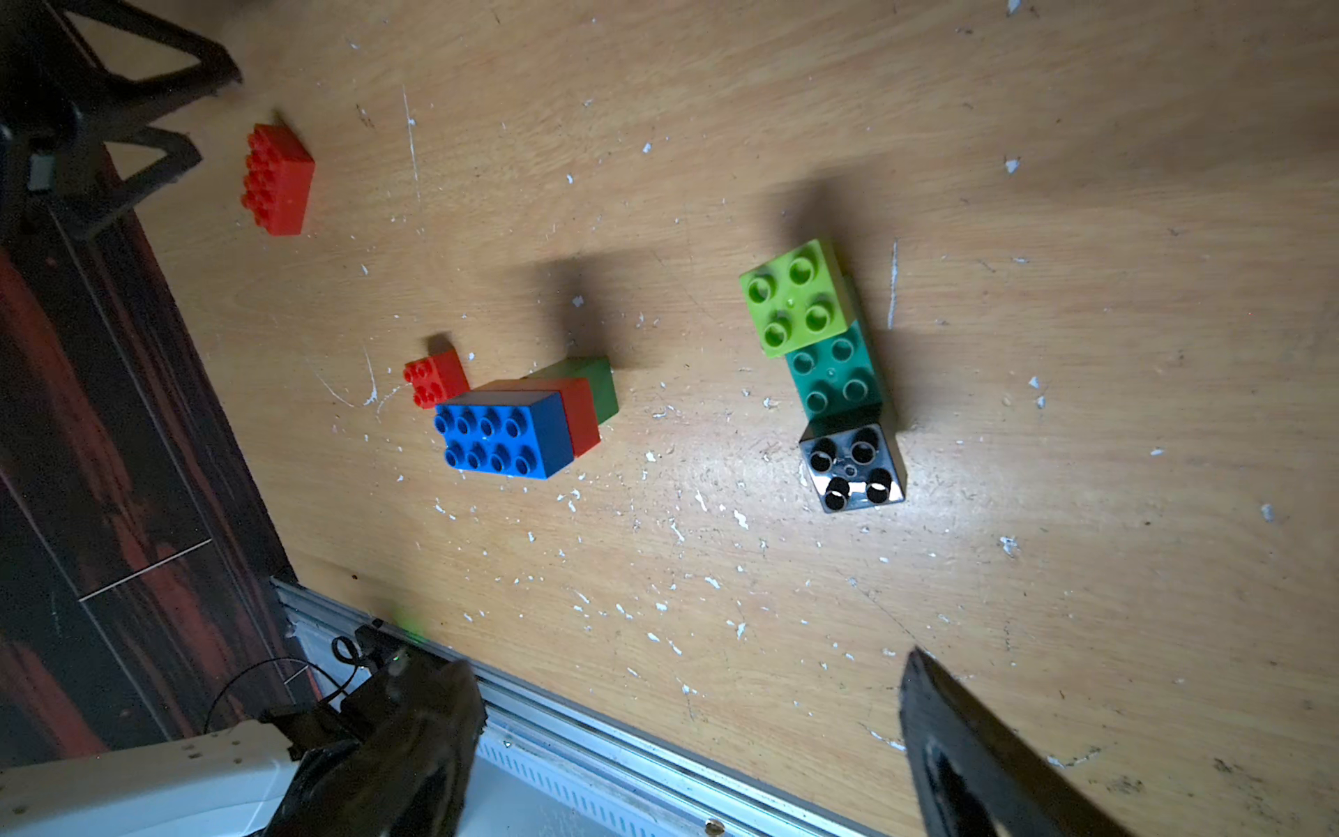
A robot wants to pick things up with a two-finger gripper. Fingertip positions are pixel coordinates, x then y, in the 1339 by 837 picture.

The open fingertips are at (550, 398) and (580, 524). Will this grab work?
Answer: No

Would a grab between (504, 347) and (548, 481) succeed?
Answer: Yes

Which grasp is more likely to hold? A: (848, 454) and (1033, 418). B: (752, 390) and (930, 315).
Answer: B

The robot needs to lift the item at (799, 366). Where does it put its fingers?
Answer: [[775, 388], [905, 345]]

